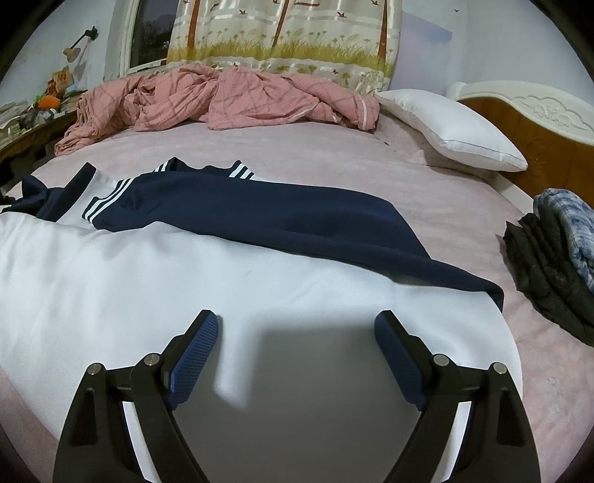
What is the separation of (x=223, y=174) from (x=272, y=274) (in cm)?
26.3

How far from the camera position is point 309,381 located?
0.094 metres

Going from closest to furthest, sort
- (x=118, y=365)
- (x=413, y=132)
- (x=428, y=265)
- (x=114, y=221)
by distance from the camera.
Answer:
(x=118, y=365) < (x=428, y=265) < (x=114, y=221) < (x=413, y=132)

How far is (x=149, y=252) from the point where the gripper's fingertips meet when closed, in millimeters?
105

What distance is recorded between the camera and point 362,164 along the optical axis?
484 millimetres

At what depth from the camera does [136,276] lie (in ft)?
0.387

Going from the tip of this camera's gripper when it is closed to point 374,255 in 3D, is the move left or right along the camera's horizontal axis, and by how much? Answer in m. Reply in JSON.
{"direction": "right", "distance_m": 0.048}

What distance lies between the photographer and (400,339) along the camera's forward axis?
8.2 cm

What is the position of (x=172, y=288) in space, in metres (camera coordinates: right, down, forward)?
(-0.074, 0.023, 0.120)

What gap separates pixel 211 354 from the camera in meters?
0.101

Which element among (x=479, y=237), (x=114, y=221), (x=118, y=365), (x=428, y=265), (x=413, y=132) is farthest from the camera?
(x=413, y=132)

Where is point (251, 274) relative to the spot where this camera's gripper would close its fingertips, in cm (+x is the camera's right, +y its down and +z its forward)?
(-2.8, -2.2, 0.5)

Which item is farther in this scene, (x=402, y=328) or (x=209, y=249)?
(x=209, y=249)

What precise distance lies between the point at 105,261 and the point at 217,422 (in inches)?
4.99

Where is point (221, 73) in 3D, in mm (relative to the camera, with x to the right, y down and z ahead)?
(-341, -797, 761)

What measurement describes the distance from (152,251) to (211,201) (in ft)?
0.456

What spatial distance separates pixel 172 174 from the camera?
29.2cm

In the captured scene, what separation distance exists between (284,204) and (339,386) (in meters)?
0.204

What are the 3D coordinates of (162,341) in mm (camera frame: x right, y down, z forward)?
(-73, 49, 101)

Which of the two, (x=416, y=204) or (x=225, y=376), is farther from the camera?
(x=416, y=204)

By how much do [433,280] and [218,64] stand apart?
1314 millimetres

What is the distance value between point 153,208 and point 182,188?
0.050 m

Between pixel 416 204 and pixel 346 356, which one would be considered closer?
pixel 346 356

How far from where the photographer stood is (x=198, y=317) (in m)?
0.097

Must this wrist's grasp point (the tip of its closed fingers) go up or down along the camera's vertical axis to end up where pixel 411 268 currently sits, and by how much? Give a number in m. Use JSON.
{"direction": "up", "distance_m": 0.025}

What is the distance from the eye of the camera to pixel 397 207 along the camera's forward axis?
33.2 cm

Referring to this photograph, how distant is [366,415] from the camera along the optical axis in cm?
8.1
